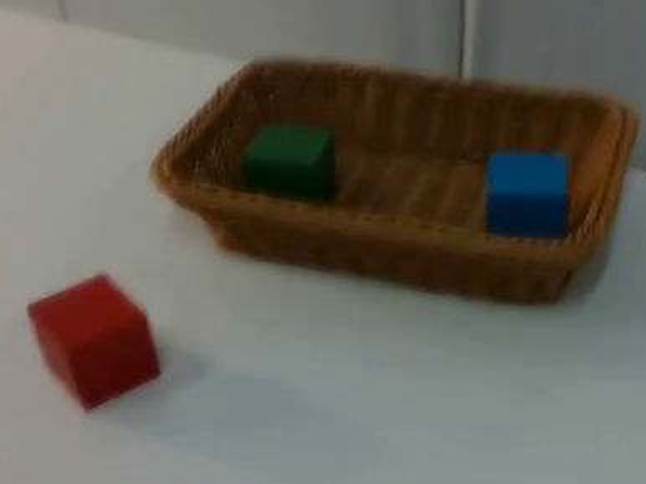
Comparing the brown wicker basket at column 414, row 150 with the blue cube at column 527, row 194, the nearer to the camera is the blue cube.
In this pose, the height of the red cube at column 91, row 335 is 4.9 cm.
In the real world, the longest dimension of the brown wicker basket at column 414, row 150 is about 29.2 cm.
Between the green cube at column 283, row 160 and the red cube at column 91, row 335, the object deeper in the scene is the green cube.
